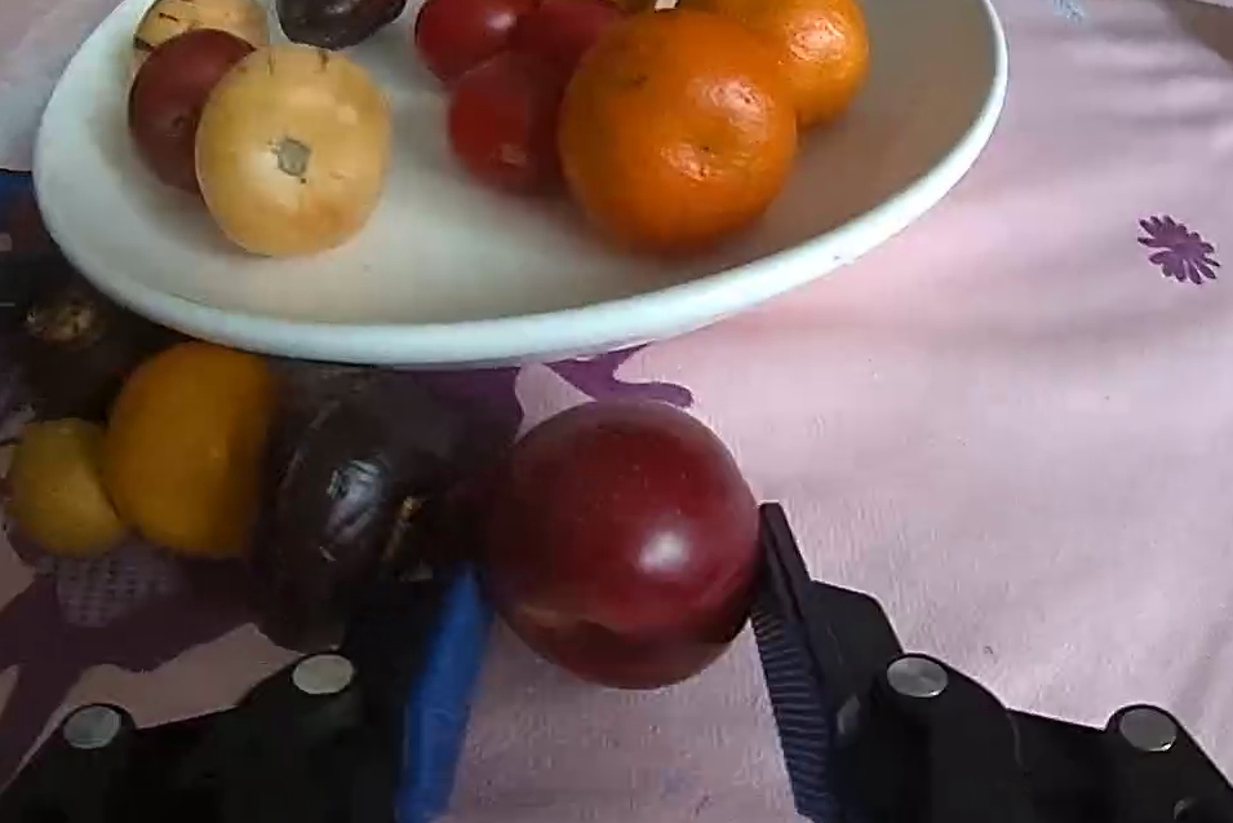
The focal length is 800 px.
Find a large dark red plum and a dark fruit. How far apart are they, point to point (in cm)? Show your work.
Large dark red plum: at (625, 541), depth: about 9.3 cm
Dark fruit: at (346, 505), depth: about 9.5 cm
Gap in the image plane: about 3.5 cm
Depth gap = 9.5 - 9.3 = 0.2 cm
Distance = sqrt(gap in the image plane^2 + depth gap^2) = sqrt(3.5^2 + 0.2^2) = 3.5 cm
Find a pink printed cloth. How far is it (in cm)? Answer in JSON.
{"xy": [1136, 478], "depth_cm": 13.1}
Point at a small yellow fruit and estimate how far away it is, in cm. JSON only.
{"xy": [58, 487], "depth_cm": 11.3}
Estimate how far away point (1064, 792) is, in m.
0.063
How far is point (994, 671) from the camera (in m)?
0.111
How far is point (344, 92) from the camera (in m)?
0.143
